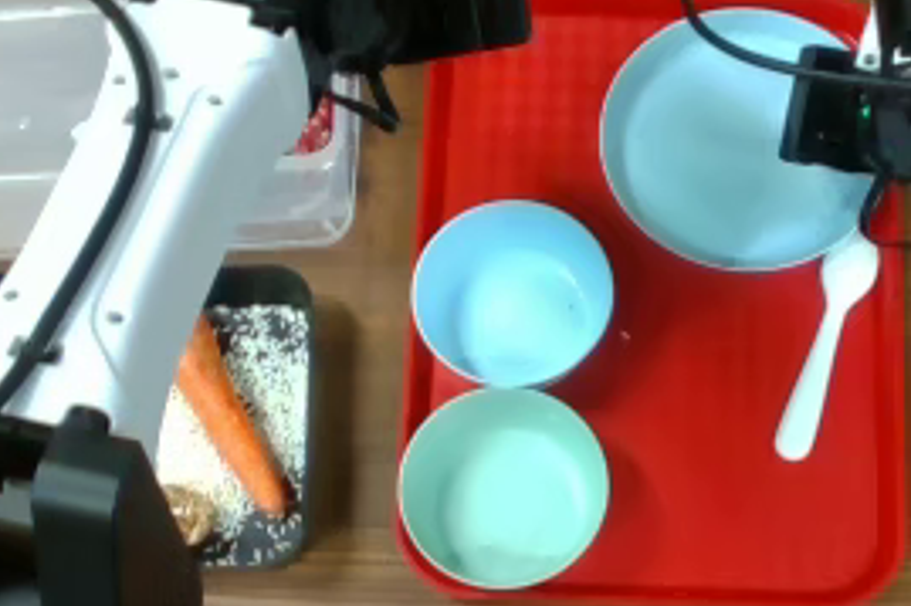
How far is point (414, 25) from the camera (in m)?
0.736
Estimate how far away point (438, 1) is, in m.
0.737
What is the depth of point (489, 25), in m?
0.756
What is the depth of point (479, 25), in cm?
74.2
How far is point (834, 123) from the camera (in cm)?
88.0
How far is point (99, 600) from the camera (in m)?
0.469
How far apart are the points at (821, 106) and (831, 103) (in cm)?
0.6
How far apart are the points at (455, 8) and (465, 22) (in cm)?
0.8
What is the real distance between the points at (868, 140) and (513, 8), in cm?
21.9
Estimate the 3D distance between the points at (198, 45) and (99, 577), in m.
0.195
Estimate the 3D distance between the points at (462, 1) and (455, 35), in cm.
1.6
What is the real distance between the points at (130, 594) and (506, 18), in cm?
38.7
